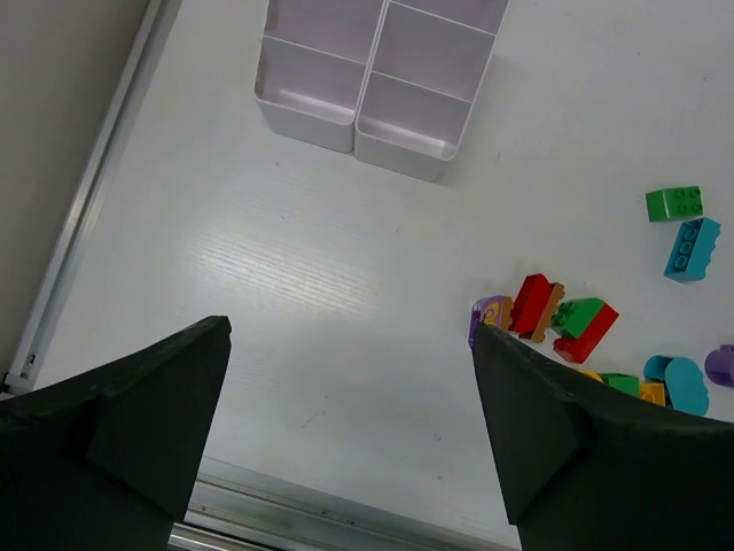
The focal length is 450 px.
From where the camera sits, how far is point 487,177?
0.477 meters

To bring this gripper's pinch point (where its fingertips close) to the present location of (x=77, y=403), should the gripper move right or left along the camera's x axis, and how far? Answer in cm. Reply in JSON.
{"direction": "left", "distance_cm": 4.4}

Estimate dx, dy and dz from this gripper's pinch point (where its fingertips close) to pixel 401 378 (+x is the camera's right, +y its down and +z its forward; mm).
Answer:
(41, 83, 305)

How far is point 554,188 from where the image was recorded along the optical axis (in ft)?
1.579

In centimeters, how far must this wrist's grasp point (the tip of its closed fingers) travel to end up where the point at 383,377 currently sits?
31.5

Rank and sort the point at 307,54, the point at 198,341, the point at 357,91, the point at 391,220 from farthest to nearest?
the point at 391,220
the point at 357,91
the point at 307,54
the point at 198,341

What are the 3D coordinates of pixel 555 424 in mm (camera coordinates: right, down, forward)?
(35, 27, 84)

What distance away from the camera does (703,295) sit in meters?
0.483

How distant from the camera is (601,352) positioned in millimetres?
470

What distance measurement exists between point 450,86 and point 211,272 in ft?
1.007

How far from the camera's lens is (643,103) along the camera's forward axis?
0.497 meters

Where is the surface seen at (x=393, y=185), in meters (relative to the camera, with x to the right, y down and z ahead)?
(0.028, -0.098, 0.469)

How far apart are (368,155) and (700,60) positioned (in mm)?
401

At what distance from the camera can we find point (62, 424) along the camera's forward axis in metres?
0.070

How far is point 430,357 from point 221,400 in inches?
8.31

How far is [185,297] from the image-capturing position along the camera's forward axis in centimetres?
44.6

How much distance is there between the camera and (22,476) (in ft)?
0.203

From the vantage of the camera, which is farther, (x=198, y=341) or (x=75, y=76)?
(x=75, y=76)

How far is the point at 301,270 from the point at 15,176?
265 millimetres

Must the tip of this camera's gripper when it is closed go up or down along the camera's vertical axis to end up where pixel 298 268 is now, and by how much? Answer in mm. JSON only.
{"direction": "up", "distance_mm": 28}

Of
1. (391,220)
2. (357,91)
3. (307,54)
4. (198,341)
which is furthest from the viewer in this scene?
(391,220)

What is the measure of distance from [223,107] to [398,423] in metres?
0.369

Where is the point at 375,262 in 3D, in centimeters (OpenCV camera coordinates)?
(0.9, -1.8, 46.2)

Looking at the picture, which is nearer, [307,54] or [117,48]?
[307,54]

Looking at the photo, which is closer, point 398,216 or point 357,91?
point 357,91

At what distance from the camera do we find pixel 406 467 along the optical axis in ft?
1.467

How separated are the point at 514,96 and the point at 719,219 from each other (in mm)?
265
